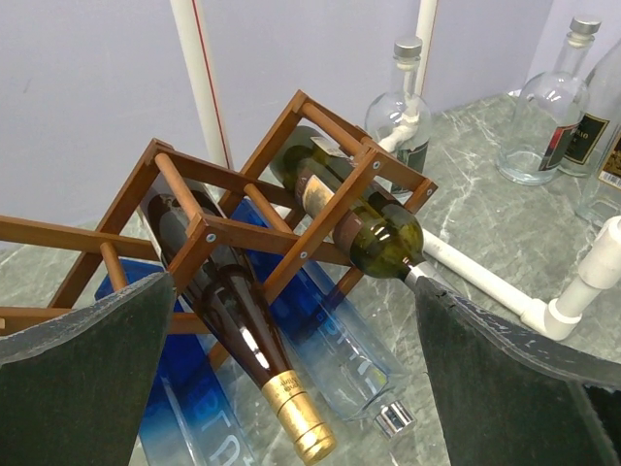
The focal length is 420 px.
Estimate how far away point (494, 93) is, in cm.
87.0
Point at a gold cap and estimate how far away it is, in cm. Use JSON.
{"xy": [310, 432], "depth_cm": 29.1}
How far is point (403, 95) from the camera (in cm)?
54.7
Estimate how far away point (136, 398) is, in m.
0.119
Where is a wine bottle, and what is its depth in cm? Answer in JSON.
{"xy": [224, 293], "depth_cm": 35.7}
